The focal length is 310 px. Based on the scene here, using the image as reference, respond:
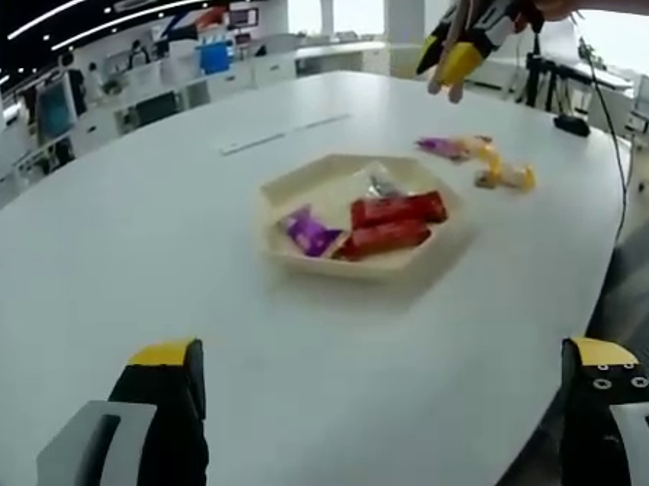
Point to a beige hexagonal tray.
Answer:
[340, 269]

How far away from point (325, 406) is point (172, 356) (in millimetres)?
117

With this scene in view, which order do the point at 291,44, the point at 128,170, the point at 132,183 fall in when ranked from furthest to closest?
the point at 291,44, the point at 128,170, the point at 132,183

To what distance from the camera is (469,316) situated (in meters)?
0.214

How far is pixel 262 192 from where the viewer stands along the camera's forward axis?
34.4 cm

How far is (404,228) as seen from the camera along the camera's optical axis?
0.276 metres

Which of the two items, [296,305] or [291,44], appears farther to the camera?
[291,44]

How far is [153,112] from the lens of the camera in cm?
245.3

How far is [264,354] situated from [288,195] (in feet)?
0.667

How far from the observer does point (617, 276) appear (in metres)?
0.203

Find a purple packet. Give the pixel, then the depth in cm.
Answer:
[307,232], 28.8 cm

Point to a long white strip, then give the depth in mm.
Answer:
(282, 135), 582 mm

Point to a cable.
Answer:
[607, 116]

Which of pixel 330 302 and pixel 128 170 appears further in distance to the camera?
pixel 128 170

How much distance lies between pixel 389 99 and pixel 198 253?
0.653 m

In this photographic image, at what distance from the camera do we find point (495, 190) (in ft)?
1.131

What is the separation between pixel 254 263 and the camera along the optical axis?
0.973ft

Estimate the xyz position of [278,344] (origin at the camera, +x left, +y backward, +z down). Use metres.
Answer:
(0.037, -0.222, 0.076)

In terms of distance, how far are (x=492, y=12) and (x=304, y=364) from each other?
0.362m

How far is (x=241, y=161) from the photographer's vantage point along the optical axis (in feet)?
1.650

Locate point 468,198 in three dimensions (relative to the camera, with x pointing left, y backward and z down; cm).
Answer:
(-17.3, -34.0, -5.3)

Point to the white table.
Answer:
(166, 251)
